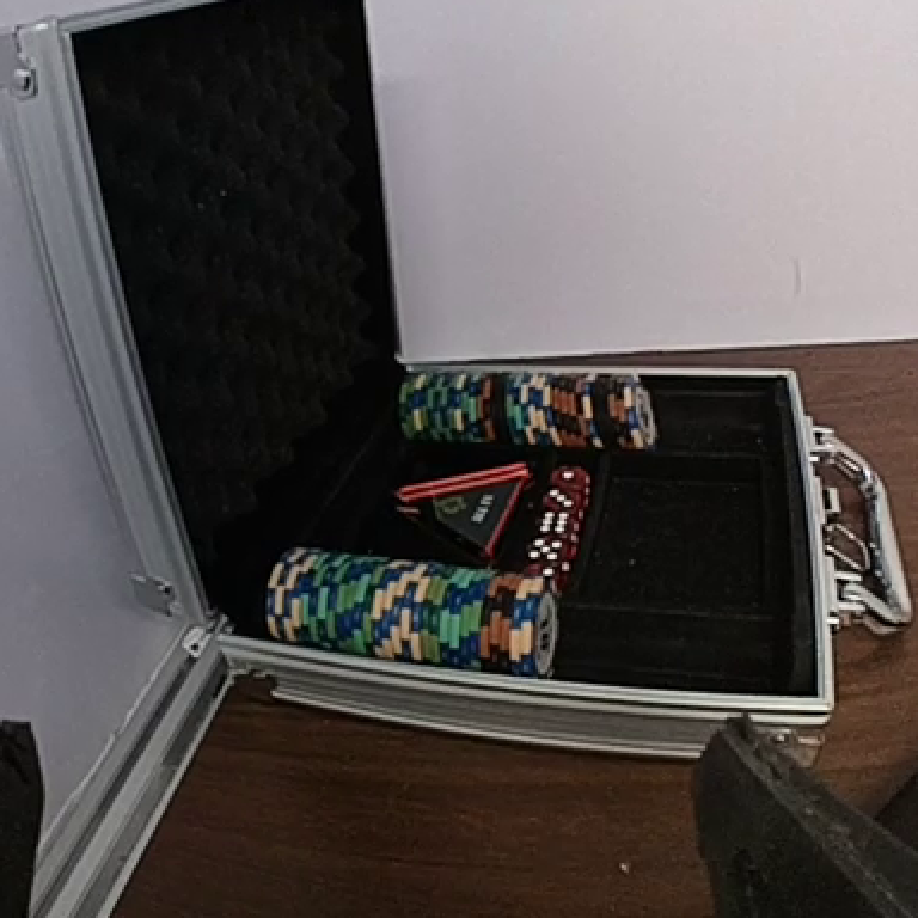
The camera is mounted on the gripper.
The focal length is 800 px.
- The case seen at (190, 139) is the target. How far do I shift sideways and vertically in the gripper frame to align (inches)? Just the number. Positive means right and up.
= [-2.3, 2.0]
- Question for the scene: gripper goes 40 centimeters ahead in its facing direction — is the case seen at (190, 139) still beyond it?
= no
